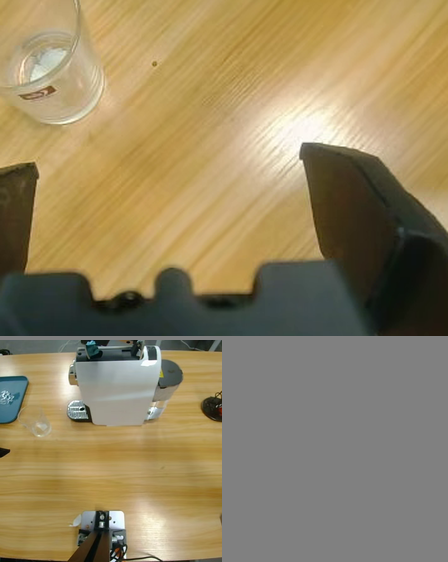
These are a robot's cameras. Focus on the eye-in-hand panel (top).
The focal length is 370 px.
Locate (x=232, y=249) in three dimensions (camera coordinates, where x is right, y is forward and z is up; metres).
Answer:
(0.006, 0.257, -0.056)

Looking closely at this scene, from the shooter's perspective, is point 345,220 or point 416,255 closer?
point 416,255

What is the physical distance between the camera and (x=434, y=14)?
29.8 cm

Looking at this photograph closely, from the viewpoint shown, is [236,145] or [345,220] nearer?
[345,220]

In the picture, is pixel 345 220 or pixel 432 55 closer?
pixel 345 220

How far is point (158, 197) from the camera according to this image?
255 mm

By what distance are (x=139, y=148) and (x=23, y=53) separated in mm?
106

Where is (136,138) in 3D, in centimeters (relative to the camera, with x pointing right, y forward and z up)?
(-6.1, 25.8, 2.1)

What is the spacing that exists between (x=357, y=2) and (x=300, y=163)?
0.123 metres

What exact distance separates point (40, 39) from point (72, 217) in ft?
0.419

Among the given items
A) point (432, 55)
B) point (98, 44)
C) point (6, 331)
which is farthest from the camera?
point (432, 55)

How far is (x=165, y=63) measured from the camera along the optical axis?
0.876ft

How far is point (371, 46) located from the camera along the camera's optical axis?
0.288 metres

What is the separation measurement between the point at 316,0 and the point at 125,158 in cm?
17.6

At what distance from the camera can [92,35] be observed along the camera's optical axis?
0.862 ft

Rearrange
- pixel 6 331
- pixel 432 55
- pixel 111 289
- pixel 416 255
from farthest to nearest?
pixel 432 55
pixel 111 289
pixel 416 255
pixel 6 331

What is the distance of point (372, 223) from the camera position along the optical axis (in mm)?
88

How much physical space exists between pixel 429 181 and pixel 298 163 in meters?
0.091

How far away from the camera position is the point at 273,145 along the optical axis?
27.0 cm

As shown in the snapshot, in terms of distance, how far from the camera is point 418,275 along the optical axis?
7.9cm

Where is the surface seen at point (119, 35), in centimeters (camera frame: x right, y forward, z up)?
(-7.5, 26.5, 9.4)

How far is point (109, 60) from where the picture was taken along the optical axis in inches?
10.32

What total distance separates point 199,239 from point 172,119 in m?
0.086
